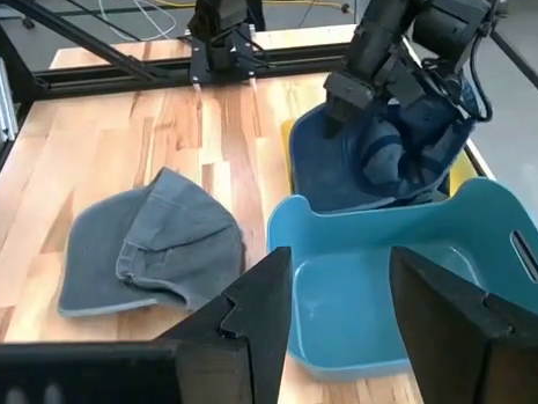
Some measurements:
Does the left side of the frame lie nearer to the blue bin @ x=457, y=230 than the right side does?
no

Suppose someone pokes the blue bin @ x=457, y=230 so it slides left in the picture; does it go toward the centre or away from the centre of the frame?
toward the centre

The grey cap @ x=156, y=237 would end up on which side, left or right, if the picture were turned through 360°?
left

